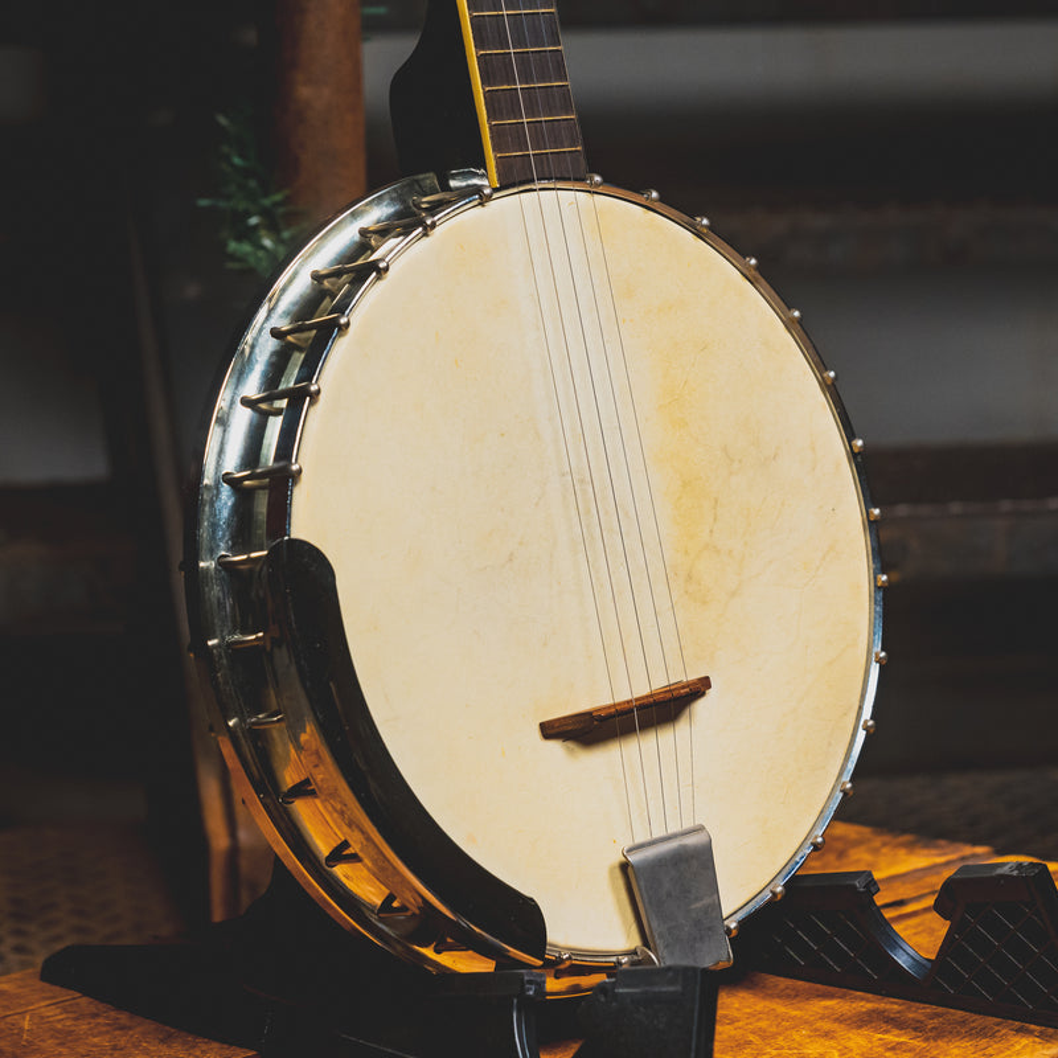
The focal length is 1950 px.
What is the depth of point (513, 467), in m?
0.687
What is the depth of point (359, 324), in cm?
65.6
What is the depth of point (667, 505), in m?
0.725
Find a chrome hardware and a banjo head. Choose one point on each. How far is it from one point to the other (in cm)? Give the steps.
Chrome hardware: at (680, 898), depth: about 68.4 cm
Banjo head: at (534, 569), depth: about 68.6 cm
Difference across the image: about 12.6 cm
Depth difference = 68.6 - 68.4 = 0.2 cm
Distance = sqrt(difference across the image^2 + depth difference^2) = sqrt(12.6^2 + 0.2^2) = 12.6 cm
